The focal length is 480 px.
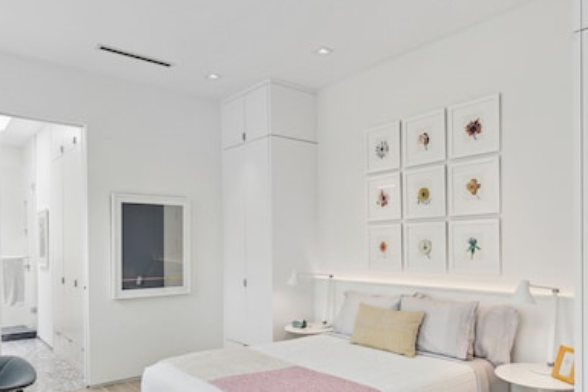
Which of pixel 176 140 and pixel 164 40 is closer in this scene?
pixel 164 40

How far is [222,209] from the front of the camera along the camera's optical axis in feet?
18.1

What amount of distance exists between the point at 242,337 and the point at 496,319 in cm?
274

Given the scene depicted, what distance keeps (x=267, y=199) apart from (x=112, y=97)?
181cm

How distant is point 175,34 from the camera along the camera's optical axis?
3973mm

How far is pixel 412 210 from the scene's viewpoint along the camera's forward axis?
412cm

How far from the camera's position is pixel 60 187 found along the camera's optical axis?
5.84 metres

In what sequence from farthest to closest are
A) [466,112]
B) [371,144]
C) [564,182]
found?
[371,144], [466,112], [564,182]

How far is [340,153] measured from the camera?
4929 mm

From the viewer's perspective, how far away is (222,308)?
17.8 feet

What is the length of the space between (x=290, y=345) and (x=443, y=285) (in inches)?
52.0

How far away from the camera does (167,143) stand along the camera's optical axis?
5.22 m

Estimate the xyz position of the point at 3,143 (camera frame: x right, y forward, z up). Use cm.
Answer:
(-443, 766, 77)

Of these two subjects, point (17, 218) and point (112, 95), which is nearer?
point (112, 95)

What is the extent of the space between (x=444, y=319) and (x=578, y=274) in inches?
43.9

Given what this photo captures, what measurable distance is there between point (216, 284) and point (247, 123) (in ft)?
5.92

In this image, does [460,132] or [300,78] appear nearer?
[460,132]

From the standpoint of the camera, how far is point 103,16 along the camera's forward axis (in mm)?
3678

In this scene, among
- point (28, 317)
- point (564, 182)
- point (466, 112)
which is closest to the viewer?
point (564, 182)

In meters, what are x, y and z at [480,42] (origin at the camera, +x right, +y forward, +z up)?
(1.42, 3.76, 1.15)

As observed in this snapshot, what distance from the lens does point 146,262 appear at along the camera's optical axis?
4975 millimetres

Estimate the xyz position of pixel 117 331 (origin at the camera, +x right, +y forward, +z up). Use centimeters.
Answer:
(-175, 472, -135)

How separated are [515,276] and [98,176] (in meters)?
3.82
